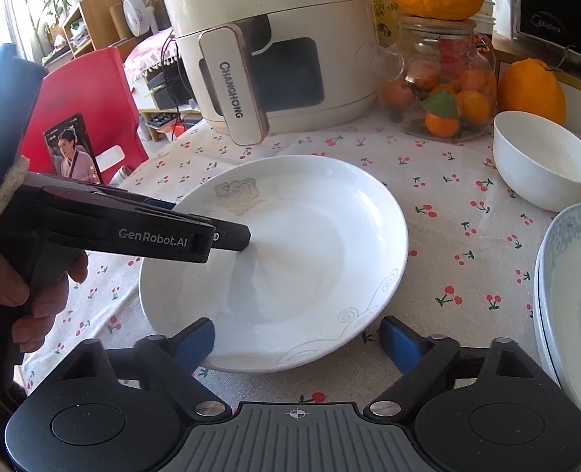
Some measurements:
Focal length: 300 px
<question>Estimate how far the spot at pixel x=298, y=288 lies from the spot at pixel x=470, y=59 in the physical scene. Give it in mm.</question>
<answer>276</answer>
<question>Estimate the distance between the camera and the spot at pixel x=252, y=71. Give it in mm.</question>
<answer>226</answer>
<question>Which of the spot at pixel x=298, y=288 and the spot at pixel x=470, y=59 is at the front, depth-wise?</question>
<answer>spot at pixel x=298, y=288</answer>
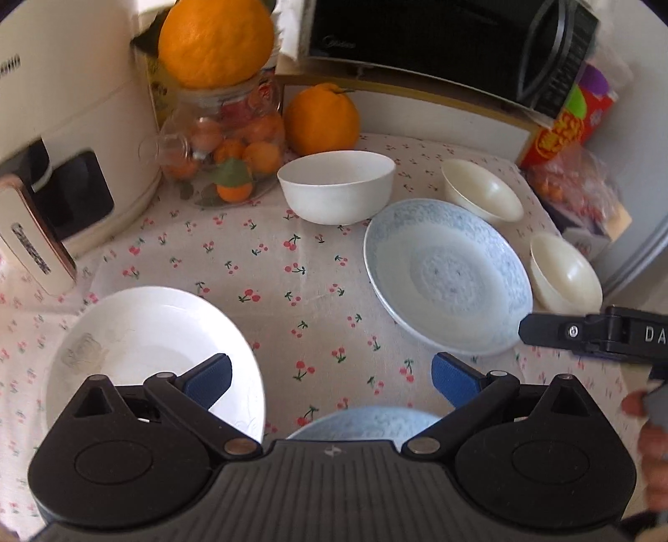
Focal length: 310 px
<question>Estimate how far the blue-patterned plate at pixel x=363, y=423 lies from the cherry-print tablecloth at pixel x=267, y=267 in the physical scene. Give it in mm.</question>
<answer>159</answer>
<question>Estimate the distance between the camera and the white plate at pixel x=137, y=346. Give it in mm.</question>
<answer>207</answer>
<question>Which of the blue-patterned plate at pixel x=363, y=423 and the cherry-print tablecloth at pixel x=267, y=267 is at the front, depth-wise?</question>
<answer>blue-patterned plate</answer>
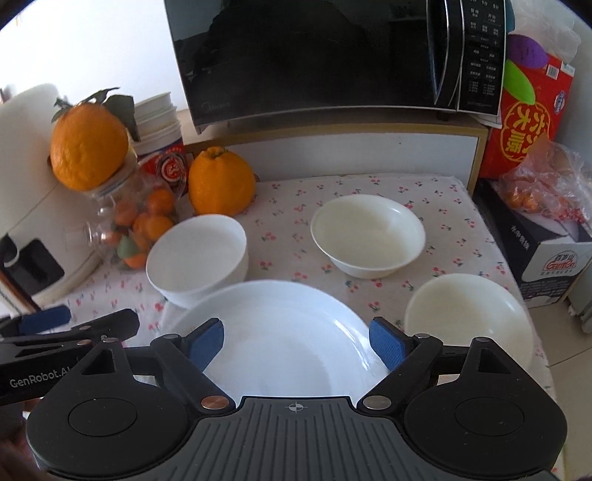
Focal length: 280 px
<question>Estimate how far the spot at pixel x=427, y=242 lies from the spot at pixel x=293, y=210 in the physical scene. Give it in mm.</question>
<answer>181</answer>
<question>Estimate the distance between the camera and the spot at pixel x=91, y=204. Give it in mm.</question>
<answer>271</answer>
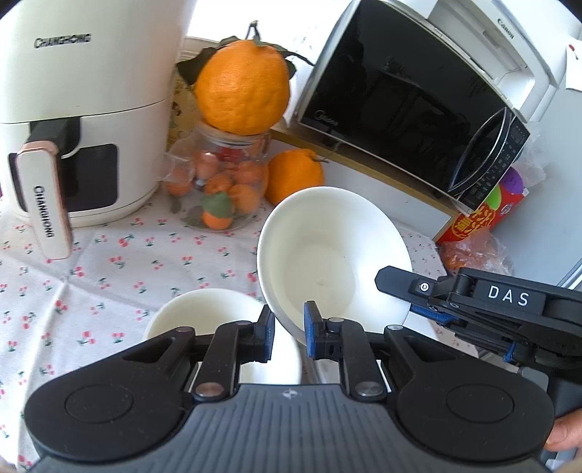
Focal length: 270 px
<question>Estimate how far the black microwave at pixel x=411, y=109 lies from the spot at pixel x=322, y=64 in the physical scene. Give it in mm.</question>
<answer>166</answer>
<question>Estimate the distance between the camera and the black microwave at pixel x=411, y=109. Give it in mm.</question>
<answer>374</answer>
